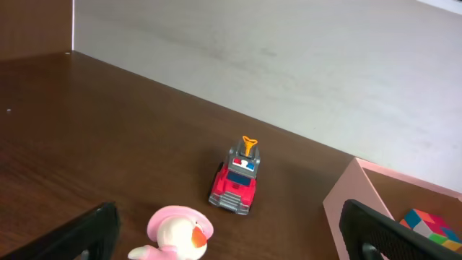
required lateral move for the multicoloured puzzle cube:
right
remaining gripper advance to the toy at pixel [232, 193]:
6.7 inches
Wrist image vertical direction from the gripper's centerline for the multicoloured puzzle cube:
down
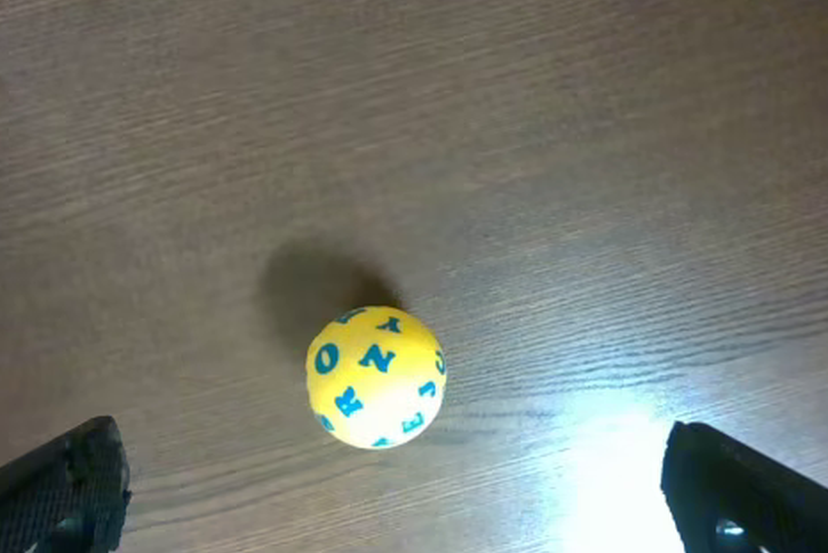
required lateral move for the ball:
left
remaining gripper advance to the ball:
5.1 inches
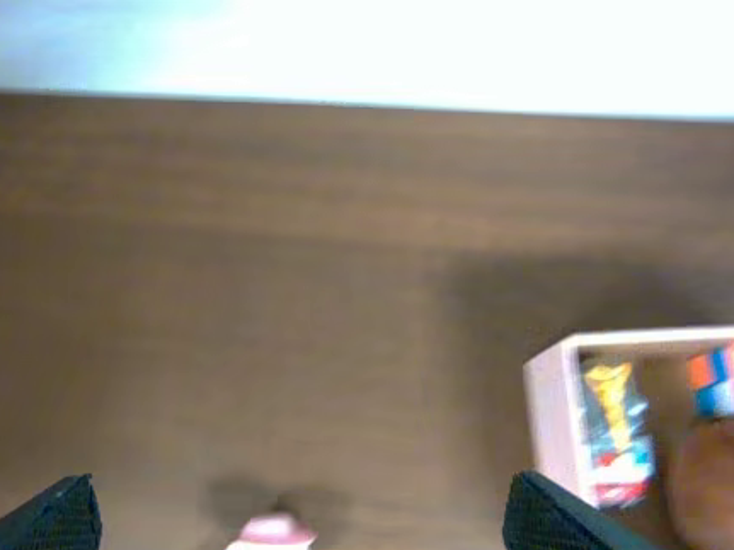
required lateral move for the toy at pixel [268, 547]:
left
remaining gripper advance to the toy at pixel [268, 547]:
8.8 inches
